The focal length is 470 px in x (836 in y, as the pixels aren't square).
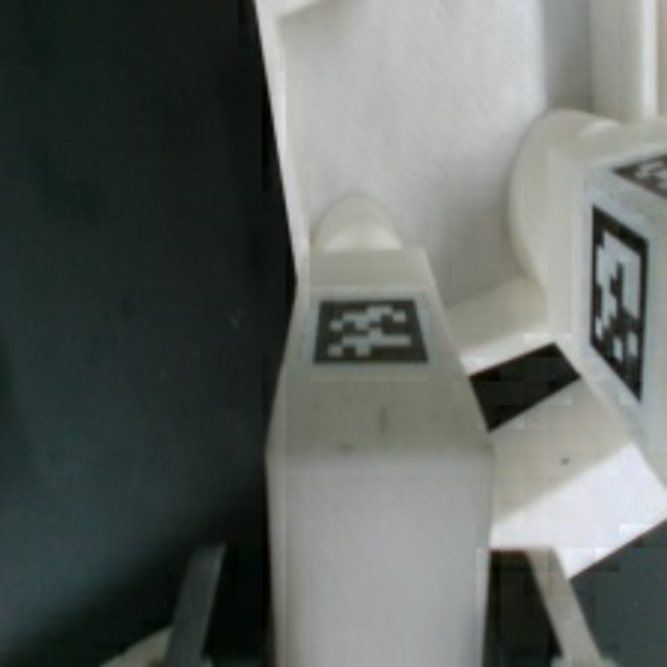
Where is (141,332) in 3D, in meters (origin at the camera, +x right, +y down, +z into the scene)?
(-0.067, 0.001, 0.161)

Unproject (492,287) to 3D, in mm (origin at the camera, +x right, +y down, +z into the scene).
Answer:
(54, -8, 165)

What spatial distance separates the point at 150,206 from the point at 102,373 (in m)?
0.038

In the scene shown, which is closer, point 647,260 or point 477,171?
point 647,260

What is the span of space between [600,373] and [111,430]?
6.11 inches

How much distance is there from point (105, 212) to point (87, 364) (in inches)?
1.23

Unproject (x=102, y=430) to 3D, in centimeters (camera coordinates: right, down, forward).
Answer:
(-8.3, 2.0, 16.6)

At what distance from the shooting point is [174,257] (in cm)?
15.7

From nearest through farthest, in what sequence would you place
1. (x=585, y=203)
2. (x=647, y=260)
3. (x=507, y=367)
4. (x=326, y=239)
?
(x=647, y=260) → (x=585, y=203) → (x=326, y=239) → (x=507, y=367)

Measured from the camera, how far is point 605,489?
5.82 inches

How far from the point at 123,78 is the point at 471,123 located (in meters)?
0.110

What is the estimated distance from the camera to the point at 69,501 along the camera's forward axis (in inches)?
6.71

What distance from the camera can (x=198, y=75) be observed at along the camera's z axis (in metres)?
0.147

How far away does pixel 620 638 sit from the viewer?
19.6cm

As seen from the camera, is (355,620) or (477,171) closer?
(355,620)

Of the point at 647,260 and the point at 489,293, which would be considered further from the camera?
the point at 489,293

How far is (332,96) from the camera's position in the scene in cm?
15.0

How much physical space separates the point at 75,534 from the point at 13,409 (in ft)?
0.108

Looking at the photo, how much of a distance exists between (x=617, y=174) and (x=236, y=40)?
0.108m

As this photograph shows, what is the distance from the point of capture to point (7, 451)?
166 mm

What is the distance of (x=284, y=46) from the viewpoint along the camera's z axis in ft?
0.479

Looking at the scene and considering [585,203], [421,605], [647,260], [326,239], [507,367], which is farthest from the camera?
[507,367]

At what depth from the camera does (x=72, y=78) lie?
0.476 feet
